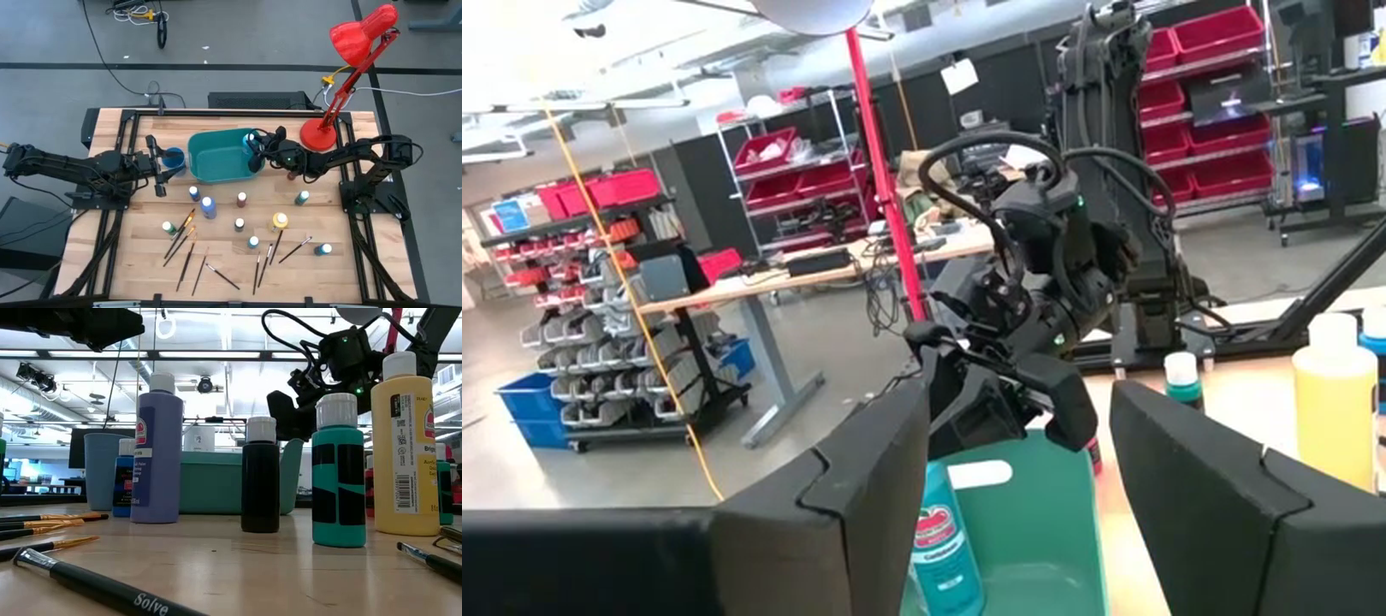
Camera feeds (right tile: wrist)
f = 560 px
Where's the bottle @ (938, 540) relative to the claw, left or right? left
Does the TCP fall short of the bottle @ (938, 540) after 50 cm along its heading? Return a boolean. false
